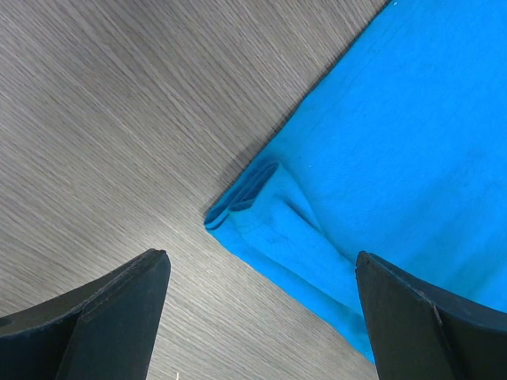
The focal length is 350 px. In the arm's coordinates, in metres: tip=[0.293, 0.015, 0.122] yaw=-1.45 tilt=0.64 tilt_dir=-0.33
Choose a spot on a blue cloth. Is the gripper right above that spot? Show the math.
Blue cloth: pixel (414, 159)
Spot straight below the gripper: (215, 197)
Offset right in the image ≈ 0.164 m
Offset up in the image ≈ 0.019 m
Image right, in the arm's axes = (cos(yaw), sin(yaw)) = (cos(-1.45), sin(-1.45)) = (0.121, -0.993)
Image up, in the arm's axes = (-sin(yaw), cos(yaw)) = (0.993, 0.121)
Move = offset right × image right + offset up × image up = 0.164 × (0.121, -0.993) + 0.019 × (0.993, 0.121) = (0.039, -0.161) m
Target = tip + move = (0.293, 0.015) + (0.039, -0.161) = (0.332, -0.146) m
Distance to move = √(0.039² + (-0.161)²) = 0.166 m
Lined up (within 0.02 m)? 0.166 ≥ 0.02, so no
